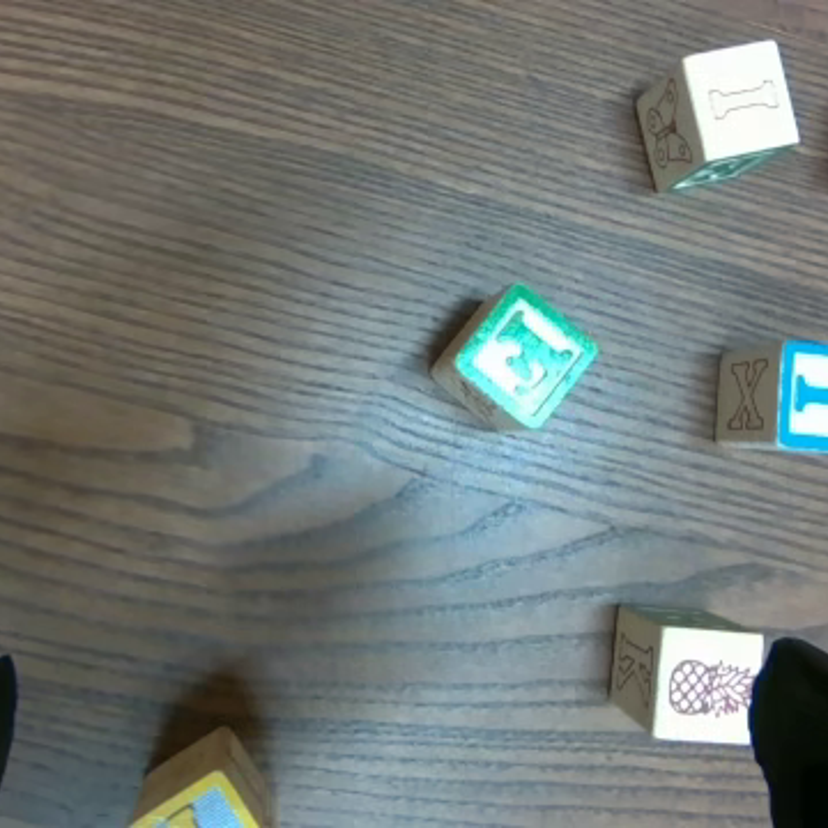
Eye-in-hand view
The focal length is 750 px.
Is 10 centimeters more than the distance from the fingertips to the blue-faced cube seen at [796, 387]?

No.

Is 20 centimeters more than the distance from the fingertips to the green-faced cube seen at [516, 359]?

Yes.

